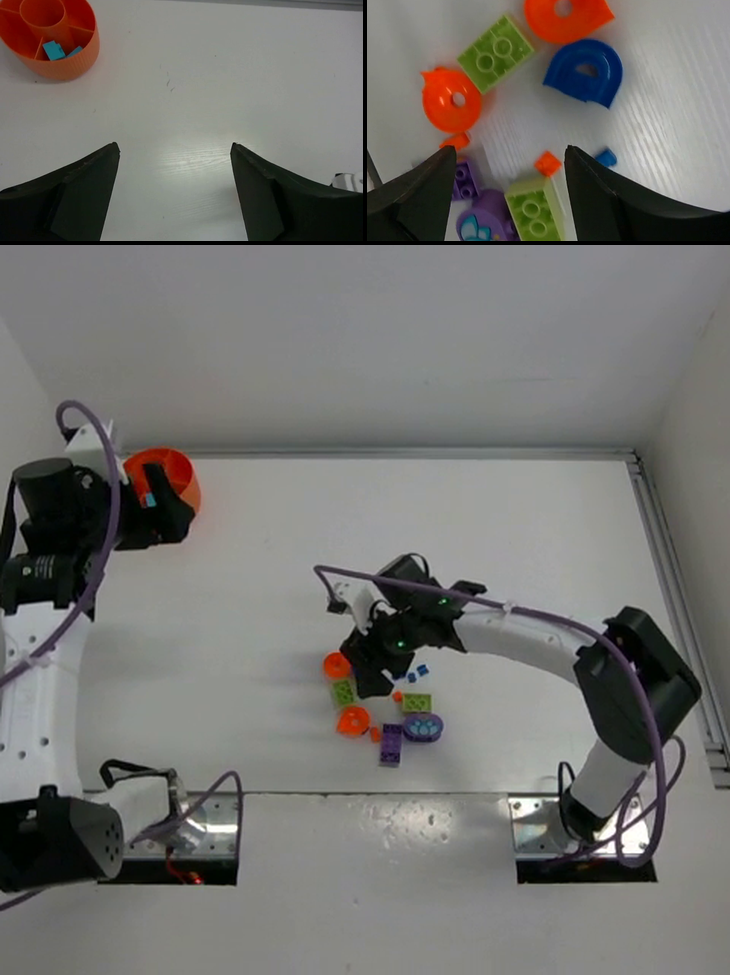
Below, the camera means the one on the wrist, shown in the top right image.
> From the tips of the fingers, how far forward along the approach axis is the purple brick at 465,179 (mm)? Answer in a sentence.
The approach depth from the fingertips to the purple brick at 465,179 is about 27 mm.
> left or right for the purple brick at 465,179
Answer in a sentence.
Relative to the gripper, the purple brick at 465,179 is on the left.
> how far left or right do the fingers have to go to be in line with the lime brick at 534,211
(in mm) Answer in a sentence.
I need to move sideways to line up with the lime brick at 534,211, and the move is 17 mm to the right.
